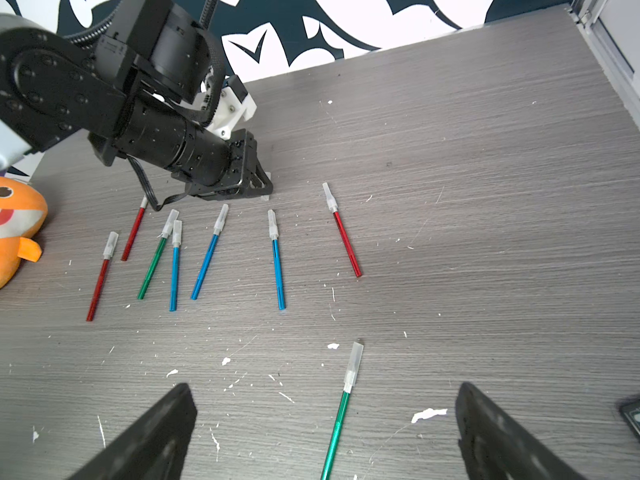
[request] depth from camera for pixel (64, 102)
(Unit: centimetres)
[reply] 19.3
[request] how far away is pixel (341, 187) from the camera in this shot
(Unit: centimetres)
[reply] 39.8
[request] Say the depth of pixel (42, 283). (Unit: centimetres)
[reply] 49.2
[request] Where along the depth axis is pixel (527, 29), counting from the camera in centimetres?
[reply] 43.3
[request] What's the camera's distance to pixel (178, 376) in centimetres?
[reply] 34.8
